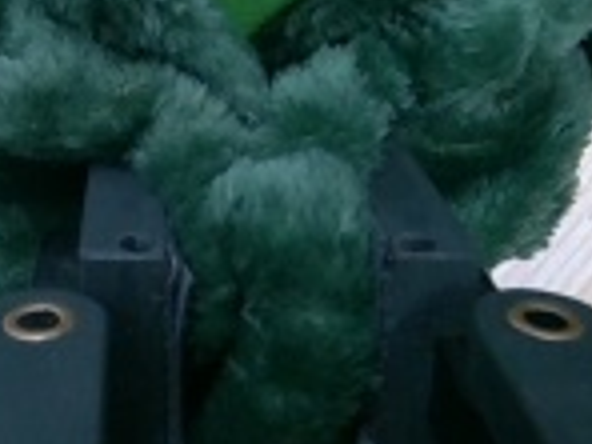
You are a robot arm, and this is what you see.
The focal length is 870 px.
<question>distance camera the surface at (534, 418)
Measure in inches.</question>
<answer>2.4in.</answer>
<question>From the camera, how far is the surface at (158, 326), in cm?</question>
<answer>7.3cm.</answer>
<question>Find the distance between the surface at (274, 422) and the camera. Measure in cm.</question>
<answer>Around 7.9cm.</answer>
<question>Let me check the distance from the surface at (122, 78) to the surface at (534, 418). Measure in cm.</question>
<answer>Just about 4.3cm.</answer>
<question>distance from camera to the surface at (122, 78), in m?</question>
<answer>That's 0.078m.</answer>
